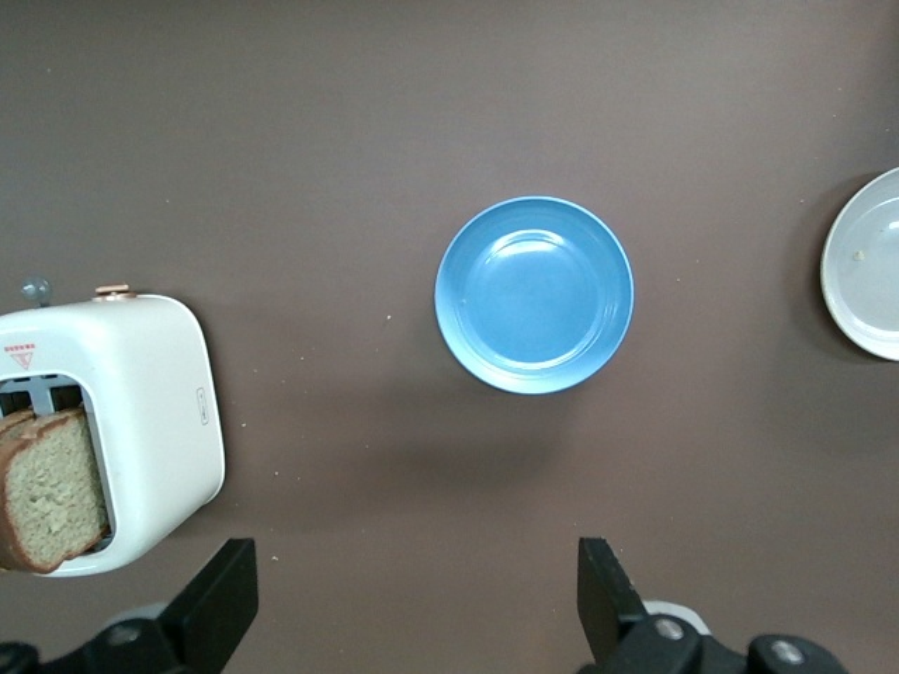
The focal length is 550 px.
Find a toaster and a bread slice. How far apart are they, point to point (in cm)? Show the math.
Toaster: pixel (122, 354), depth: about 43.9 cm
Bread slice: pixel (54, 520), depth: about 40.2 cm
Gap in the image plane: about 12.6 cm
Depth gap = 43.9 - 40.2 = 3.7 cm
Distance = sqrt(gap in the image plane^2 + depth gap^2) = sqrt(12.6^2 + 3.7^2) = 13.1 cm
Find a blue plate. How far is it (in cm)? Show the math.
Location: (535, 281)
Edge pixels: (436, 295), (632, 295)
Span in pixels = 632 - 436 = 196 px
Real span: about 19.6 cm
Distance from the camera = focal length * real span / span in pixels = 550 * 19.6 / 196 = 55.0 cm
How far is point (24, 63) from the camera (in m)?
0.547
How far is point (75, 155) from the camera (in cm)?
55.8
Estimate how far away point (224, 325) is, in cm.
57.9
